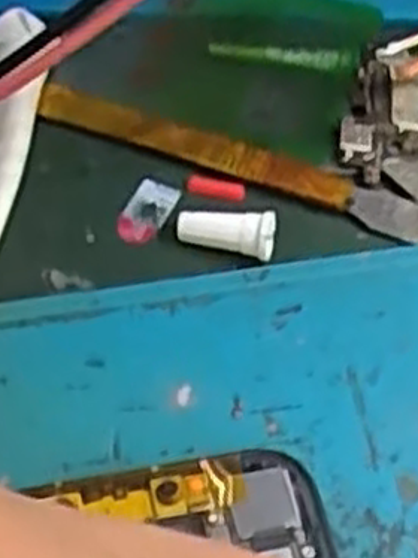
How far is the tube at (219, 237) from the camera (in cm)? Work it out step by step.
Edges: (175, 235), (275, 236)
Physical size ≈ 2.4 cm
Size in pixels = √((275 - 175)² + (236 - 235)²) = 100 px
Focal length ≈ 1070 px
Distance from the camera = focal length · physical size / size in pixels = 1070 · 2.4 / 100 = 25.7 cm
